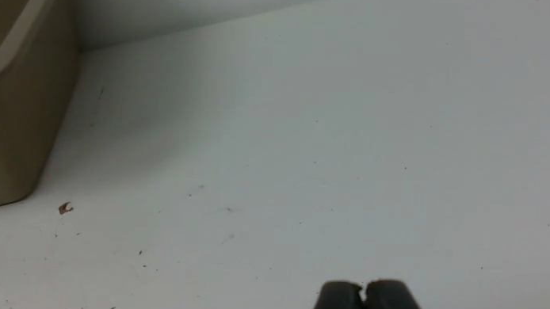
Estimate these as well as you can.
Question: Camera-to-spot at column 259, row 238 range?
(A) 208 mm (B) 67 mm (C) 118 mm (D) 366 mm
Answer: D

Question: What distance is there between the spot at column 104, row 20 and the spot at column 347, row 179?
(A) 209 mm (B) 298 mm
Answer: B

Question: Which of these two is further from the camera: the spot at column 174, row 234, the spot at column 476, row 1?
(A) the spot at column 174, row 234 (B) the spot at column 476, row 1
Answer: B

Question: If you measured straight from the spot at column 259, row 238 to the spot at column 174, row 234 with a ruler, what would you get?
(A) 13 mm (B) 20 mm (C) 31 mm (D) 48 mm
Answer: D

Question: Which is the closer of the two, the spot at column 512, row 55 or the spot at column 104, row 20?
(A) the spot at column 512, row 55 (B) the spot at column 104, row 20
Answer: A

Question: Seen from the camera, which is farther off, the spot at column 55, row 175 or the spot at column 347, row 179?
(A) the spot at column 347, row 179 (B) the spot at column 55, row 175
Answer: B

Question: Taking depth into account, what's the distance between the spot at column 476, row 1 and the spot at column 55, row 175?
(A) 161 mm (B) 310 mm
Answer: B

